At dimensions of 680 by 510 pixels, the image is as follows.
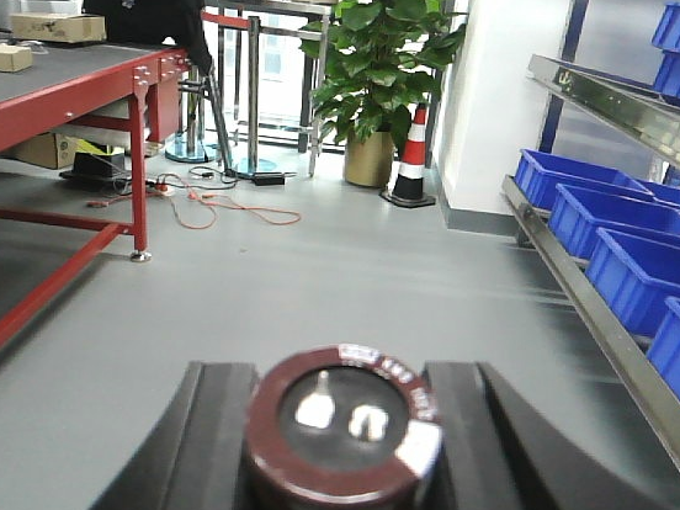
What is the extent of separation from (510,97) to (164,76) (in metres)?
1.556

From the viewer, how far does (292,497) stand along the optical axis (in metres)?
0.082

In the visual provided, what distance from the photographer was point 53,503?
138.2 centimetres

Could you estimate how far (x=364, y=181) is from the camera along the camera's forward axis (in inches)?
139.77

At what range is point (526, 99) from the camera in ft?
9.225

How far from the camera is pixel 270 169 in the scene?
3570 mm

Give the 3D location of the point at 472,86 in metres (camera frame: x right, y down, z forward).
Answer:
(0.614, -0.783, 2.841)

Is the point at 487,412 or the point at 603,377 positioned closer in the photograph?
the point at 487,412

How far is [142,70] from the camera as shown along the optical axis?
77.99 inches

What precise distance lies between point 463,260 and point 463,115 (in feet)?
2.480

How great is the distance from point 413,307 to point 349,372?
7.292ft

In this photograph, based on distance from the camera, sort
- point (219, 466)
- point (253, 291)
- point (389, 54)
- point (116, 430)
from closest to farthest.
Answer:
point (219, 466) < point (116, 430) < point (253, 291) < point (389, 54)

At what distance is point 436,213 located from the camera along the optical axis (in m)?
3.237

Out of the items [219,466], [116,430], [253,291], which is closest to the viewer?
[219,466]

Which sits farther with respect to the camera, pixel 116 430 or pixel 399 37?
pixel 399 37

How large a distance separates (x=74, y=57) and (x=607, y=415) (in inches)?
77.05

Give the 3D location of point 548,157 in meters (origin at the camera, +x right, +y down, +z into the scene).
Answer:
(0.896, -0.422, 2.639)

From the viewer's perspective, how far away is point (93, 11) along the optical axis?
2.323 m

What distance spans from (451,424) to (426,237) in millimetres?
2868

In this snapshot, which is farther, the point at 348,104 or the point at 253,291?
the point at 348,104

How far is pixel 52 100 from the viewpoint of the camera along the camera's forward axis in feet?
4.672

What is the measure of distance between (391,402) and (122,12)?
2550 millimetres

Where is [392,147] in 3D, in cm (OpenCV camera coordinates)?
(29.8, -61.9, 349.5)
